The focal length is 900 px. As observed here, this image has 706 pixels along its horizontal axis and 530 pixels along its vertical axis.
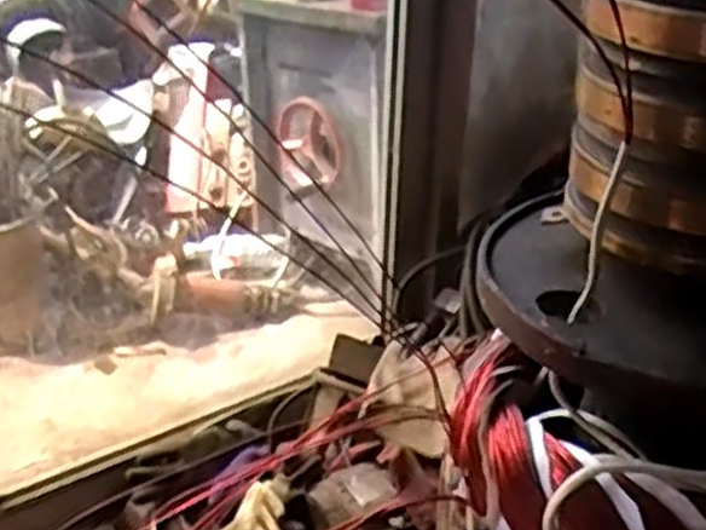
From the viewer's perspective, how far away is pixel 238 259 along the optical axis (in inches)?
75.83

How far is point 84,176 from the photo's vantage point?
1947mm

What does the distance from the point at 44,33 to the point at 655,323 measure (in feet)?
8.62

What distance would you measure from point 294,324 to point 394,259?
17.07 inches

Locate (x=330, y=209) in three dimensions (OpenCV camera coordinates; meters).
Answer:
(-0.042, -0.103, 1.689)

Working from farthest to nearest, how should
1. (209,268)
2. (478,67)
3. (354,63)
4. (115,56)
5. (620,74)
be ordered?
(115,56), (209,268), (354,63), (478,67), (620,74)

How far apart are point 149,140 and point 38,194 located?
0.32m

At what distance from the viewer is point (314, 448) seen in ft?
3.86

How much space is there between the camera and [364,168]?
161.9 cm

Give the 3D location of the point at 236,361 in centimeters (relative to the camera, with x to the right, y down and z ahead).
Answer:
(-21.3, 17.6, 164.7)

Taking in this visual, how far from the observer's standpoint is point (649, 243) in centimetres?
39.7

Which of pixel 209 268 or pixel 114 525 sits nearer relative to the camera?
pixel 114 525

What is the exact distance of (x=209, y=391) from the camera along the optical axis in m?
1.61

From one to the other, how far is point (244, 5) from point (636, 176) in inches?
49.09

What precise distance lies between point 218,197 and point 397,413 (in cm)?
93.0

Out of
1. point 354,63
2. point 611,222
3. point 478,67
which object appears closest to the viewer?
point 611,222

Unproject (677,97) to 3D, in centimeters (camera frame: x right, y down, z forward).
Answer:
(13.3, -6.9, 37.4)

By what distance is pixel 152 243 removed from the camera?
1860 mm

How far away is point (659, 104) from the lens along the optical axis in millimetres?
373

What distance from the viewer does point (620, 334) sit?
1.359 feet

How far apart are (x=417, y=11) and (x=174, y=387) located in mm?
786

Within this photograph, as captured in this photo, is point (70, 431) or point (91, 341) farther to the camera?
point (70, 431)
